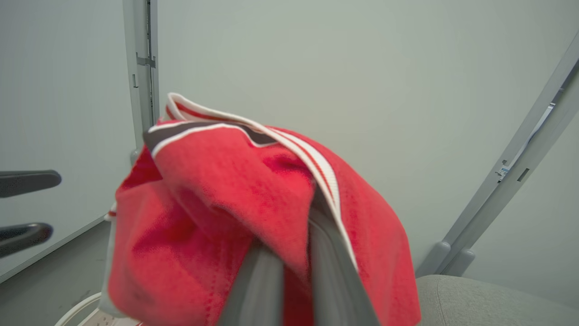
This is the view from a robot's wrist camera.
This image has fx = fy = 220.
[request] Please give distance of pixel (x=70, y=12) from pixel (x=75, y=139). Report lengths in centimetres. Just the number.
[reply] 26.6
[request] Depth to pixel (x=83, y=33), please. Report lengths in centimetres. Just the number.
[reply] 43.6
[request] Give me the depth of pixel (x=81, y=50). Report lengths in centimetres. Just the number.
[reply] 44.5
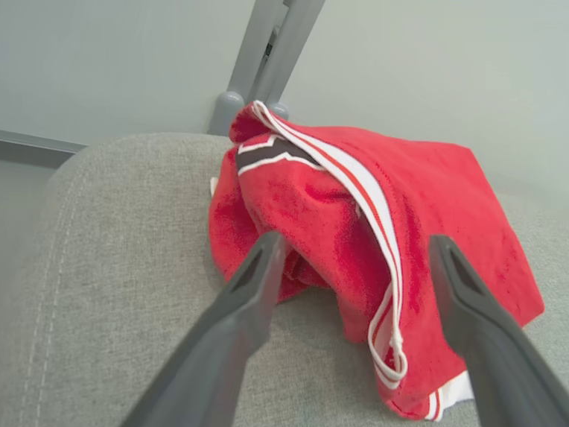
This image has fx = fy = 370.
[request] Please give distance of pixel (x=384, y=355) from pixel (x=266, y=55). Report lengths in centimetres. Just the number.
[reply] 48.2
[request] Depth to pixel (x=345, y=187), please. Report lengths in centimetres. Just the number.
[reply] 16.2
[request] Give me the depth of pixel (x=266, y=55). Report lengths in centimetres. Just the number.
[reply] 53.2
